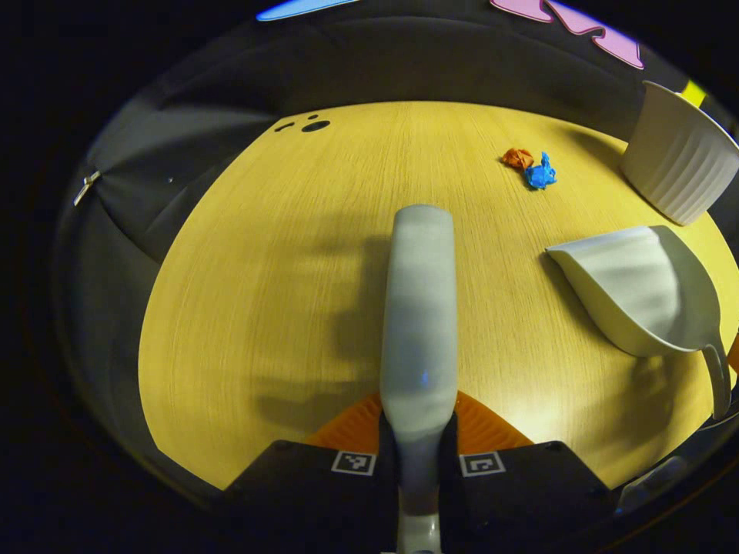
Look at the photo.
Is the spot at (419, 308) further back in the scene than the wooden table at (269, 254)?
no
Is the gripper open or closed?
Closed around a pale grey object
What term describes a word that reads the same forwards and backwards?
A palindrome
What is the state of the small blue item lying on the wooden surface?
Crumpled
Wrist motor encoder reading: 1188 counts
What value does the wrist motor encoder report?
The wrist motor encoder reports 1188 counts.
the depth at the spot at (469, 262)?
0.179 metres
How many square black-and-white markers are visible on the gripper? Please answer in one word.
Two
